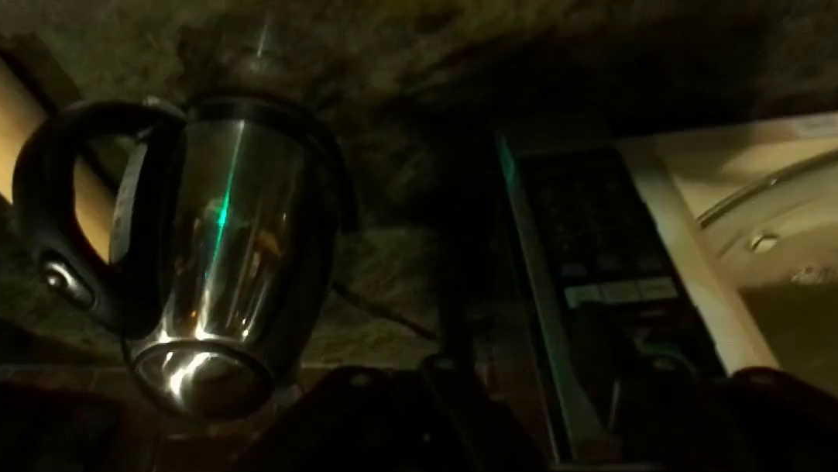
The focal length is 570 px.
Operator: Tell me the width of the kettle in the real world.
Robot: Probably around 7.2 inches.
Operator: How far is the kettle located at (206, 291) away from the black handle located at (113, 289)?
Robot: Around 2.2 inches.
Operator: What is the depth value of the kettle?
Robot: The depth is 13.9 inches.
